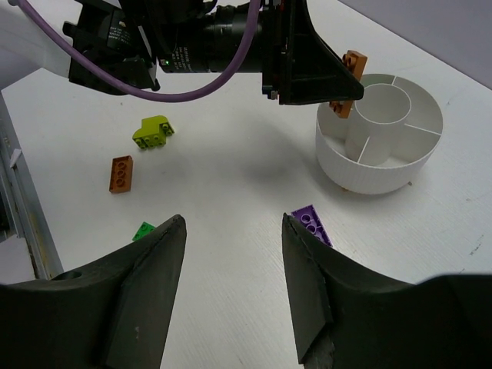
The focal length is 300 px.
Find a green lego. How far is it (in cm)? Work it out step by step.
Location: (156, 128)
Edge pixels: (133, 137), (172, 128)
Size in pixels = √((172 - 133)² + (137 - 128)²) = 40 px
Real size ≈ 6.6 cm
Depth = focal length × real size / size in pixels = 300 × 6.6 / 40 = 49.5 cm
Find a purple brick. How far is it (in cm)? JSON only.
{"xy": [306, 215], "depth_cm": 40.5}
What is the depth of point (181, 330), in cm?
38.3
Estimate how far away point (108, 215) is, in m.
0.480
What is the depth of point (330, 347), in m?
0.069
